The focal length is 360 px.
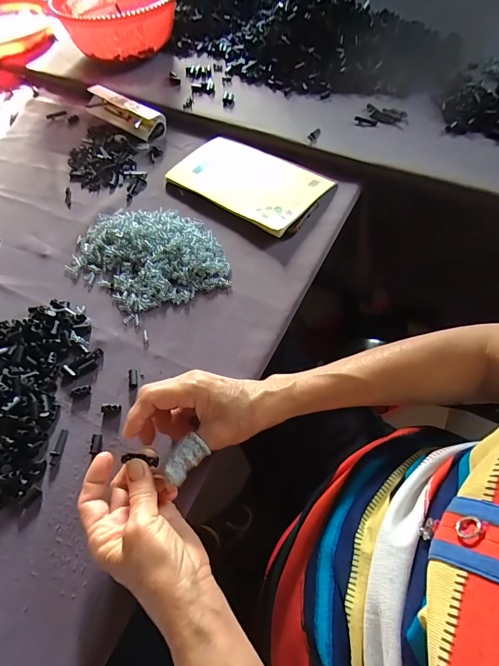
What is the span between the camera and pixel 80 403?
1.179 ft

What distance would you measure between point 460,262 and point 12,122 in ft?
2.64

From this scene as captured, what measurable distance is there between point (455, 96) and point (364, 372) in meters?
0.54

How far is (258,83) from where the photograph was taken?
2.162ft

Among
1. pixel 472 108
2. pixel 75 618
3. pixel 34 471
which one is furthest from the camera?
pixel 472 108

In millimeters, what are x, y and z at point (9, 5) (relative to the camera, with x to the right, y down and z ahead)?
(-552, -750, 835)

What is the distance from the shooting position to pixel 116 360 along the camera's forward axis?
0.39 metres

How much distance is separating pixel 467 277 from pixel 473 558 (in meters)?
0.50

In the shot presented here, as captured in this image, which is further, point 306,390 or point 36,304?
point 36,304

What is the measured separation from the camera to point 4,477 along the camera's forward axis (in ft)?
1.02

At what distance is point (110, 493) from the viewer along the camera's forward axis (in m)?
0.29

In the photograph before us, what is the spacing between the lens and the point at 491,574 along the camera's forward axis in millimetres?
182

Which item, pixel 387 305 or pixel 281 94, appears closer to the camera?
pixel 281 94

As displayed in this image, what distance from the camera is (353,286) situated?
2.690 ft

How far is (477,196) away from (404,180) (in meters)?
0.09

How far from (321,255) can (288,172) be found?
166mm

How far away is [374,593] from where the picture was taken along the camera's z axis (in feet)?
0.78

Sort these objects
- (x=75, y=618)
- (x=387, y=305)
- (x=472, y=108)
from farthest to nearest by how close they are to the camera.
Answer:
1. (x=387, y=305)
2. (x=472, y=108)
3. (x=75, y=618)

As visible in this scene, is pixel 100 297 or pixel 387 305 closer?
pixel 100 297

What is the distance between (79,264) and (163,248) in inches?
4.46

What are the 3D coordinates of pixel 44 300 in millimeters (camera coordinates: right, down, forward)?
(-251, -39, 432)

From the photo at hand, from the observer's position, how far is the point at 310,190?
1.678 ft

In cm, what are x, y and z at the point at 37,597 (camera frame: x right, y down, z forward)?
(-17.1, 21.2, 27.6)
